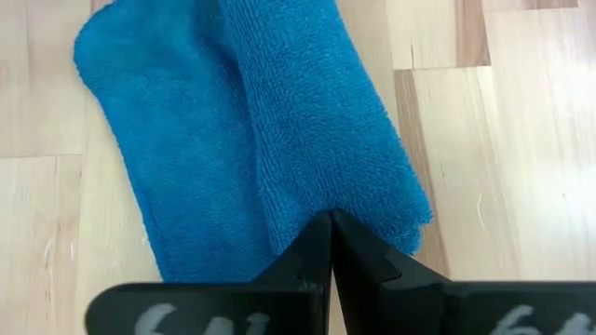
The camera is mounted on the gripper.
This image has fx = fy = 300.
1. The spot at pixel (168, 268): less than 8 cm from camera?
no
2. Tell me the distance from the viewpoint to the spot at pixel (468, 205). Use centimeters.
12.2 cm
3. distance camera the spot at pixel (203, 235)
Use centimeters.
11.9 cm
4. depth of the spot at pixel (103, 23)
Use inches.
5.0 in
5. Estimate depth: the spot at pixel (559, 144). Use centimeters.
12.6 cm
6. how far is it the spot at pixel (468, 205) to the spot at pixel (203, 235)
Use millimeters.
108 mm
